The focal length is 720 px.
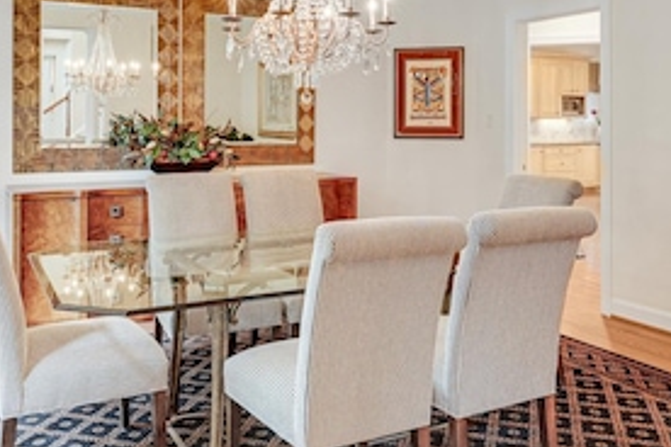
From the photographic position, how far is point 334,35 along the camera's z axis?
9.46 ft

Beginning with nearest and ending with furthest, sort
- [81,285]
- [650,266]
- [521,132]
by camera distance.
1. [81,285]
2. [650,266]
3. [521,132]

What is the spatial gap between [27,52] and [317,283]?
3.37m

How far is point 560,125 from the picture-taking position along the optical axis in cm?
1060

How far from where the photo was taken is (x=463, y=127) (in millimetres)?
5669

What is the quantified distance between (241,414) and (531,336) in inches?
42.1

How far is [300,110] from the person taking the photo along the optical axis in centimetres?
551

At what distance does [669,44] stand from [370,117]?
2.32 meters

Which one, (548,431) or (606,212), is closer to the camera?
(548,431)

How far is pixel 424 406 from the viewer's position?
232 cm

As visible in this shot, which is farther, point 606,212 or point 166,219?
point 606,212

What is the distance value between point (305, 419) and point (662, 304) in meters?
3.13

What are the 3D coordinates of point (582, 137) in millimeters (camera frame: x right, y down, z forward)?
(3628, -1320, 10715)

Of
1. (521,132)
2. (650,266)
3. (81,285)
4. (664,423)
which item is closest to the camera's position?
(81,285)

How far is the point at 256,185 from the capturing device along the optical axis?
12.2 feet

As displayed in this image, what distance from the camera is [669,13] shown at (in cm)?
420

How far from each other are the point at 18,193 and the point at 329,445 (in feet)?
9.48

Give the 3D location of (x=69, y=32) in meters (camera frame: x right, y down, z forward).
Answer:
(-1.76, -1.26, 4.56)

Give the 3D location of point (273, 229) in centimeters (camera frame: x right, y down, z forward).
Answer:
(-32, 1, 368)

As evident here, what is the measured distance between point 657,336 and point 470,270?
2.66m

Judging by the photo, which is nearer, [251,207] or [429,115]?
[251,207]

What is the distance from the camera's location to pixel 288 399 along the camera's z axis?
88.2 inches

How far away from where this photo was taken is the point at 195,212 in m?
3.53
